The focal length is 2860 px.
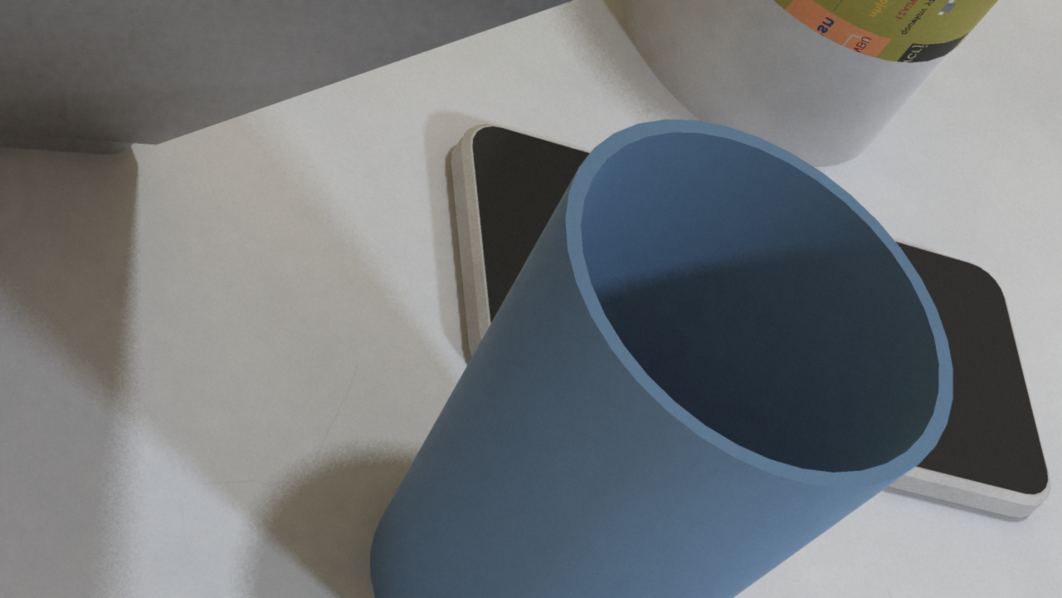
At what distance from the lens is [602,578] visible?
503 mm

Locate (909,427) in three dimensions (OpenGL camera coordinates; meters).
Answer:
(0.067, -0.023, -0.505)

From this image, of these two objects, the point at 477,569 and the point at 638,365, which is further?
the point at 477,569

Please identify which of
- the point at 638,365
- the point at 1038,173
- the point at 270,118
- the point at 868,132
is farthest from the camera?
the point at 1038,173

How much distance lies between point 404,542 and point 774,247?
8.9 cm

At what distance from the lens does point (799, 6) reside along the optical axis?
0.658 m

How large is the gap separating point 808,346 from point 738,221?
0.027 m

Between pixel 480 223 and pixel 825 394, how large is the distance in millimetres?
110

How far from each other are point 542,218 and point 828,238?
0.111 meters

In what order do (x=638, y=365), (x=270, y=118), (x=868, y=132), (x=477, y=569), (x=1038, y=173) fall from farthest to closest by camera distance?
(x=1038, y=173) → (x=868, y=132) → (x=270, y=118) → (x=477, y=569) → (x=638, y=365)

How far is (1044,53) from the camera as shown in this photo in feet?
2.552

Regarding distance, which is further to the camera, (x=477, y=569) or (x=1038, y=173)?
(x=1038, y=173)

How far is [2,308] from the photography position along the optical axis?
0.548 m

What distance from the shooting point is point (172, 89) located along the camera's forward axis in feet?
1.723

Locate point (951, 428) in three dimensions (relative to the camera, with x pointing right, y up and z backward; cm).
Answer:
(9.6, -2.9, -65.0)

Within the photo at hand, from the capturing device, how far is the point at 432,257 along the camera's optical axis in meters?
0.614

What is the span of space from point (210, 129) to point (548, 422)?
0.147 metres

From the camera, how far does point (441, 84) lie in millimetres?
649

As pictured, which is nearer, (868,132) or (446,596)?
(446,596)

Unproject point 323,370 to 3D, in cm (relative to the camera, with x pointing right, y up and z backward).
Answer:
(-4.2, -1.5, -57.9)

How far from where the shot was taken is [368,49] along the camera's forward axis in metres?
0.494

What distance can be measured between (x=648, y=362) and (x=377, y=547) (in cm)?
6.3

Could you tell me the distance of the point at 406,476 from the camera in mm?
546
